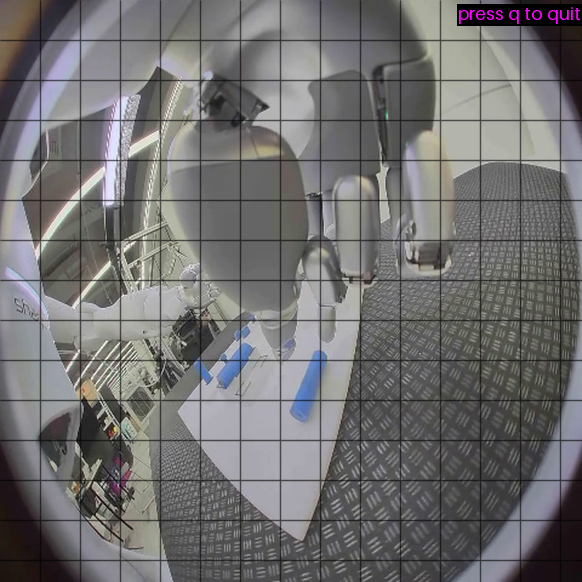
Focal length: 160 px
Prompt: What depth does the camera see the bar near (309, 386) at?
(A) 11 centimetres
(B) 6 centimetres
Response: (A)

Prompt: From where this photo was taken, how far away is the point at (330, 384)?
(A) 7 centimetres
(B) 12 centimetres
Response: (B)

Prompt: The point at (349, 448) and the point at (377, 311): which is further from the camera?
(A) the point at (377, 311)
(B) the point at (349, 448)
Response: (A)

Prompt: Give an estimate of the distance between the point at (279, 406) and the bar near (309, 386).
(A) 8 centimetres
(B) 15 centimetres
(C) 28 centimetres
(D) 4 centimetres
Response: (D)

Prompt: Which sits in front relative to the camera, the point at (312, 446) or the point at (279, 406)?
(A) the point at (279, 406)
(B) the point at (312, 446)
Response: (B)

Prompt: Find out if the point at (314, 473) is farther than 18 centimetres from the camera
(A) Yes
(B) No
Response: (B)

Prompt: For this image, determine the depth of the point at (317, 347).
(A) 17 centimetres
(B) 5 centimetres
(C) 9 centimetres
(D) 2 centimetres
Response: (A)

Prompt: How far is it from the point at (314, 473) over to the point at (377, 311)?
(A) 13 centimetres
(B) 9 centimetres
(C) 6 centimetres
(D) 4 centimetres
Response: (A)

